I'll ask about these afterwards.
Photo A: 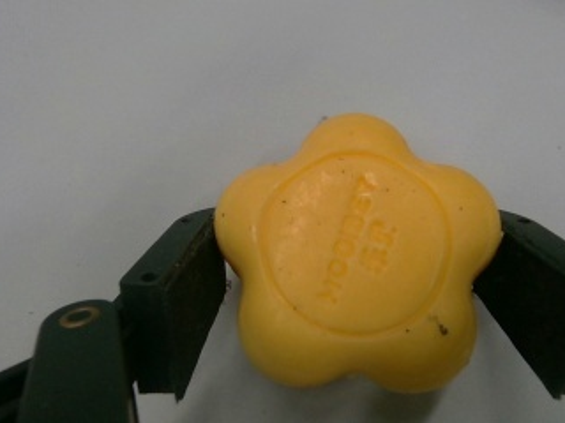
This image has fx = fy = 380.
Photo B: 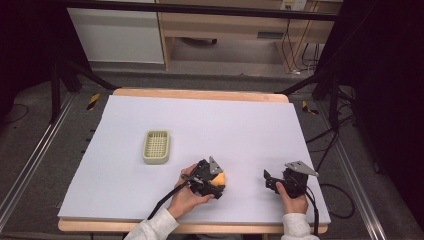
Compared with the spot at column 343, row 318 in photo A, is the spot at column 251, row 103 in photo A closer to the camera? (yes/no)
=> No.
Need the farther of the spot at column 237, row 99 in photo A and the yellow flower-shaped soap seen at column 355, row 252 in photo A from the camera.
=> spot at column 237, row 99 in photo A
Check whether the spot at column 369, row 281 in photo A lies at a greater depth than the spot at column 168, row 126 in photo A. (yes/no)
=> No.
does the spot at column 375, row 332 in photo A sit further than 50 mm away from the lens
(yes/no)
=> Yes.
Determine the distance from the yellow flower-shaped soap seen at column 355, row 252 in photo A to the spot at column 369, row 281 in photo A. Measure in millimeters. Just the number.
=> 6
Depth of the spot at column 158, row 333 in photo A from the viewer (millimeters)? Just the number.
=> 70
